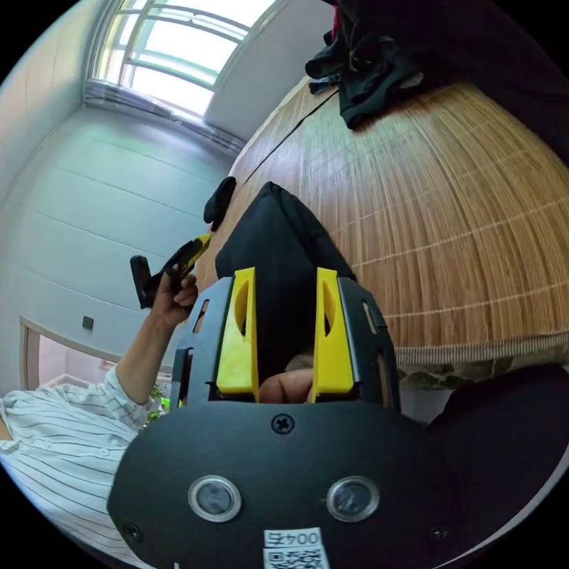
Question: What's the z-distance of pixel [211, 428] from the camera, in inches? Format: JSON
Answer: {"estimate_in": 1.7}

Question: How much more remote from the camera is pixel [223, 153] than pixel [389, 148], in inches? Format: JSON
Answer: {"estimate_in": 83.0}

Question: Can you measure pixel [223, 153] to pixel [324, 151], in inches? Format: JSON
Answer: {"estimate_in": 106.2}

